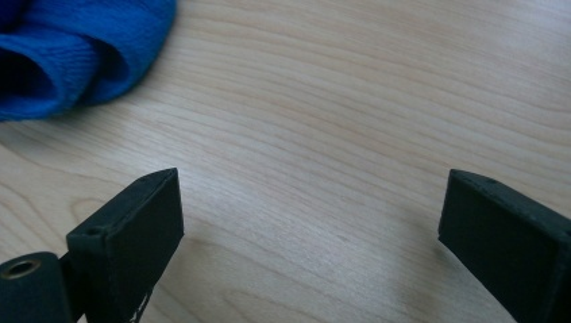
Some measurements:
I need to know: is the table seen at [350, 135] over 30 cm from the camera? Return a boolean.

False

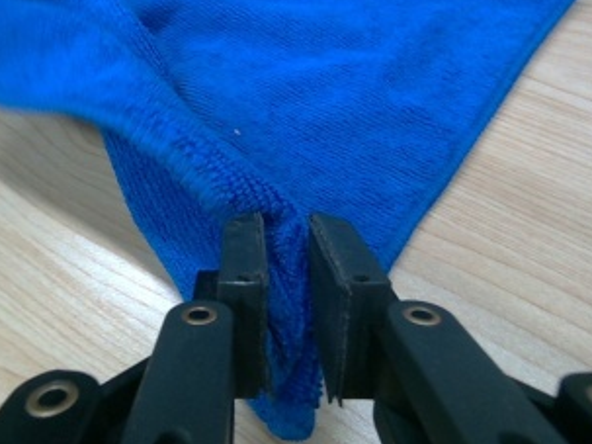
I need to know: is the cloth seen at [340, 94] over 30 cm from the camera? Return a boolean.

False

